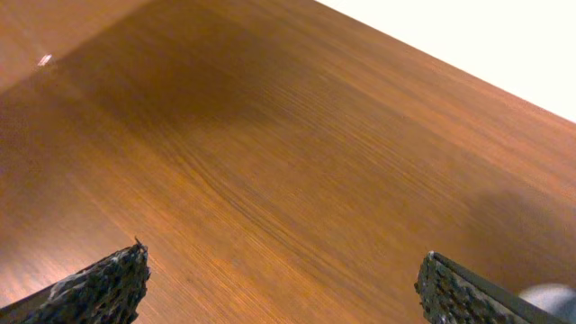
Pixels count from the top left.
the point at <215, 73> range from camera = 482 millimetres
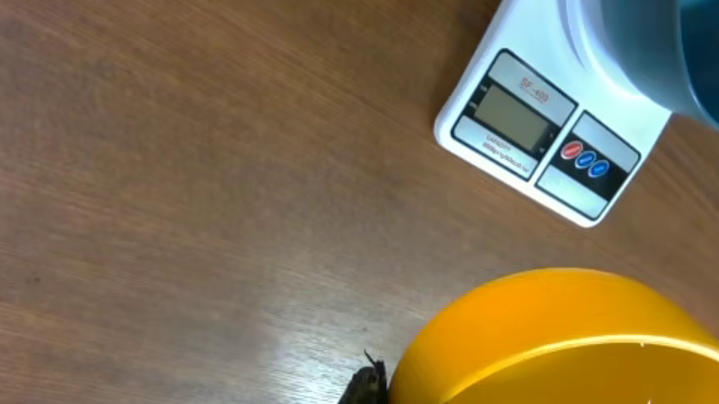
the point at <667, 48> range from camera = 202 millimetres
